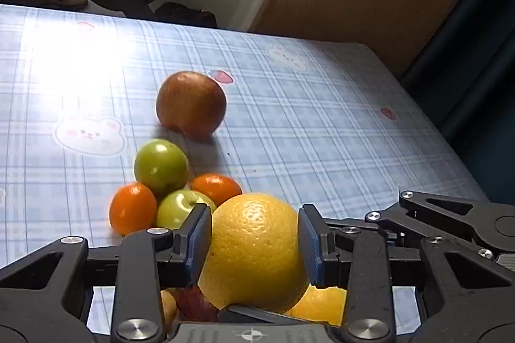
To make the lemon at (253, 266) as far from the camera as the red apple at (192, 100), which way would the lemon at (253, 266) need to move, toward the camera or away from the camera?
Away from the camera.

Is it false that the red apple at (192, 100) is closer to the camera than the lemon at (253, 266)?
Yes.

